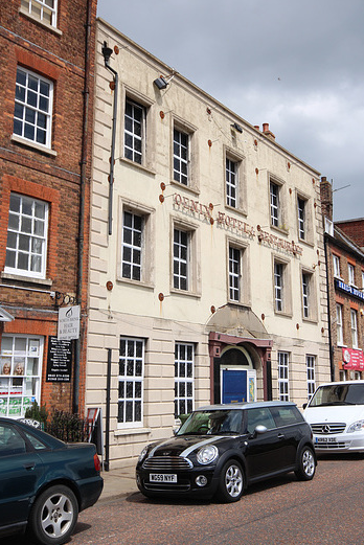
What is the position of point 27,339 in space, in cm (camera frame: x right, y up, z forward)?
(-328, -142, 1230)

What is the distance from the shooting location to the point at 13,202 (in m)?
12.6

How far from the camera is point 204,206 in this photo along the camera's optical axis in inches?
710

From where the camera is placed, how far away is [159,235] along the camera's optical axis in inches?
632

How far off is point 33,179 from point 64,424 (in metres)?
5.39

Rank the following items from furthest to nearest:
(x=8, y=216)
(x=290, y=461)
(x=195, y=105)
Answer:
1. (x=195, y=105)
2. (x=8, y=216)
3. (x=290, y=461)

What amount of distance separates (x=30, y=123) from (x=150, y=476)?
335 inches

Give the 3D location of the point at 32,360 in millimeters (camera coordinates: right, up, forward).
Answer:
(-3173, -1870, 12332)

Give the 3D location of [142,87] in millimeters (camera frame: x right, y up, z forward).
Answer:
(-1124, 5317, 16453)

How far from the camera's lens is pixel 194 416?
34.8 feet

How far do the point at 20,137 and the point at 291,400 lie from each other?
13591 millimetres

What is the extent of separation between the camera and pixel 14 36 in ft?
43.2

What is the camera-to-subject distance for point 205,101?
62.4ft

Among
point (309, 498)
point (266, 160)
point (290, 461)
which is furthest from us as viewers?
point (266, 160)

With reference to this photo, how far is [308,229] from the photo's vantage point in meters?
24.3

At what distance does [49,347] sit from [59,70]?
266 inches

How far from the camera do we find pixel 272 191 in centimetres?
2257

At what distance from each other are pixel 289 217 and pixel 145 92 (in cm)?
861

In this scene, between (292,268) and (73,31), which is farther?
(292,268)

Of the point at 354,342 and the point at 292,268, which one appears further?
the point at 354,342

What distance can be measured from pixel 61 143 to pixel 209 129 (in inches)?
263

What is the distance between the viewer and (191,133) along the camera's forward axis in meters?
18.3

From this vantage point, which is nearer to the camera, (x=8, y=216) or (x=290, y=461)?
(x=290, y=461)
